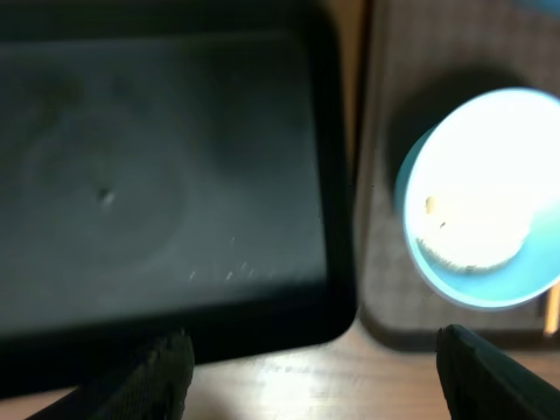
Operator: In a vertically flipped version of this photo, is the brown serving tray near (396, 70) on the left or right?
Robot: right
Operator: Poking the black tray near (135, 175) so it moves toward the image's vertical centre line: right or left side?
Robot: left
